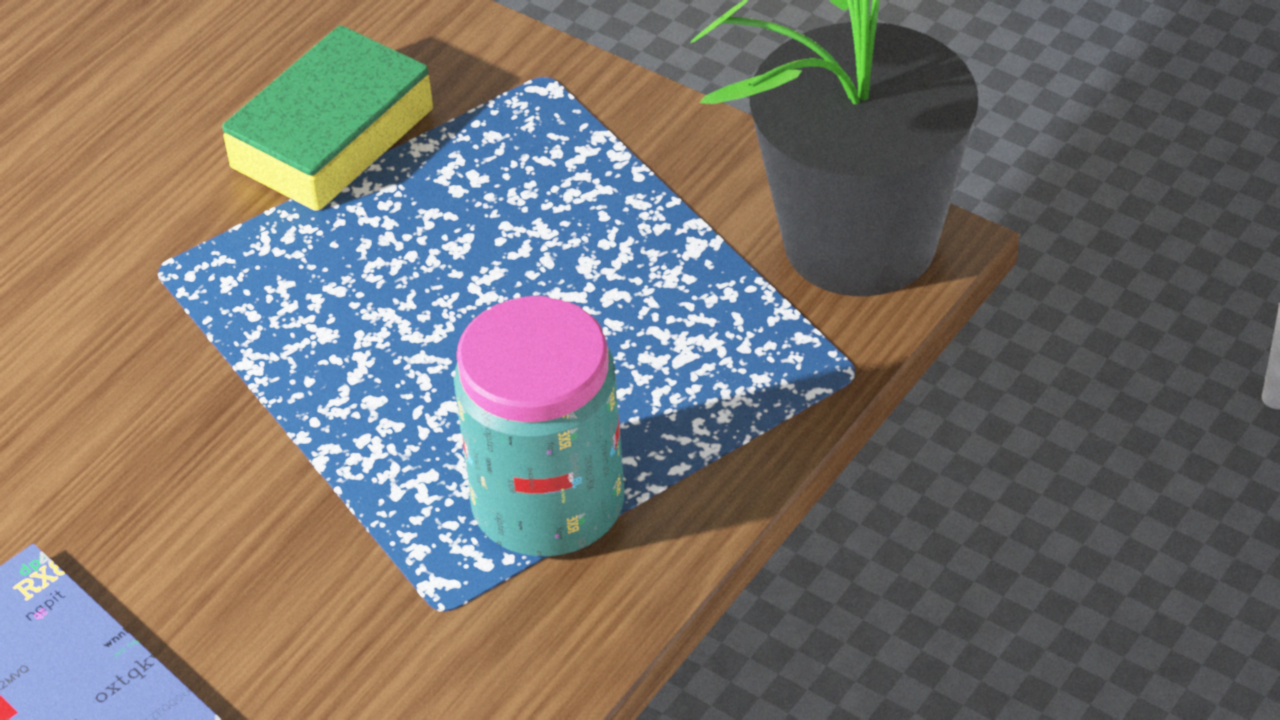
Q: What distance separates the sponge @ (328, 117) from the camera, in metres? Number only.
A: 1.63
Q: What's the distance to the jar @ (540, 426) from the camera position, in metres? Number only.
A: 1.36
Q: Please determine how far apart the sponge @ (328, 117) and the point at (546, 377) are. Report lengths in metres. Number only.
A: 0.34
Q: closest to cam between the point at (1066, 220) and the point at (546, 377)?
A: point at (546, 377)
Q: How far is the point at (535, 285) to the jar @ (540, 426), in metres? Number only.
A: 0.23
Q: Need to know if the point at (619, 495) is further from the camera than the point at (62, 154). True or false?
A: false
